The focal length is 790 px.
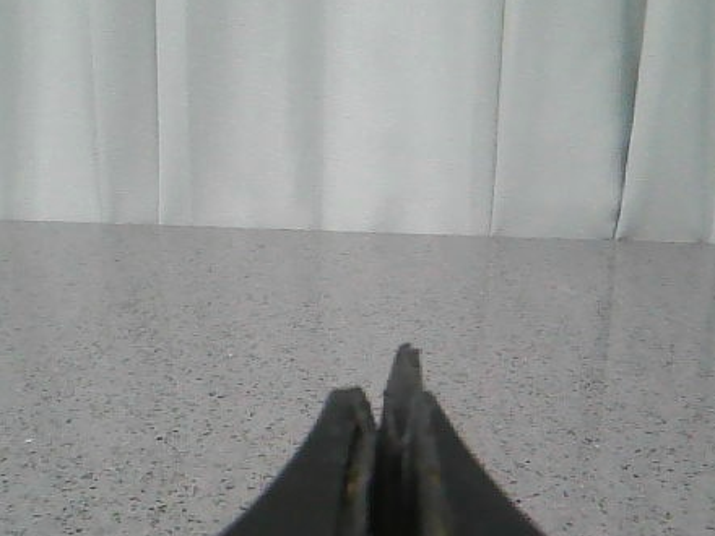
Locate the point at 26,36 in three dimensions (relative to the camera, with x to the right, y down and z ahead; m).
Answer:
(-0.292, -0.205, 0.722)

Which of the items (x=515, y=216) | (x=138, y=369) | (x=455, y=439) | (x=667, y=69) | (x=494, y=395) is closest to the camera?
(x=455, y=439)

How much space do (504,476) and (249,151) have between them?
48.0cm

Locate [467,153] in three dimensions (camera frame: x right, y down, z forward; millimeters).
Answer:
(100, -105, 725)

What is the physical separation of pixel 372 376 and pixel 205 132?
1.256ft

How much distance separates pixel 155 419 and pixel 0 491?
76mm

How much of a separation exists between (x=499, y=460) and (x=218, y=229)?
47.0 centimetres

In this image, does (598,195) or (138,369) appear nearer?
(138,369)

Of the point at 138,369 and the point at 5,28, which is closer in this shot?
the point at 138,369

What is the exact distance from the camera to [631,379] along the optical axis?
432 mm

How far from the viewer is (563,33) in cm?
68.9

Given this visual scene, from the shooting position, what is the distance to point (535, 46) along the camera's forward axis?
2.272 ft

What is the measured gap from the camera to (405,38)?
27.60 inches

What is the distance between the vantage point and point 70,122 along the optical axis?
0.74 meters

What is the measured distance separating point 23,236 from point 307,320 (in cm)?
33.7

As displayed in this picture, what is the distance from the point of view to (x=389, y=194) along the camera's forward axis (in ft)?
2.44

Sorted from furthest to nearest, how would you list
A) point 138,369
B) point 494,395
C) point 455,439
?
point 138,369, point 494,395, point 455,439

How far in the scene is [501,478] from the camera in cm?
33.2

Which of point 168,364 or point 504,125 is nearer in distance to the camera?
point 168,364

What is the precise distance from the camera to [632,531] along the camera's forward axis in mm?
297

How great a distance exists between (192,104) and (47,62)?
0.431 ft

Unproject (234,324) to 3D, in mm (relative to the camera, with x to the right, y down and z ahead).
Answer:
(-78, 36, 512)

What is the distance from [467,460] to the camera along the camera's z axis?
0.321 feet
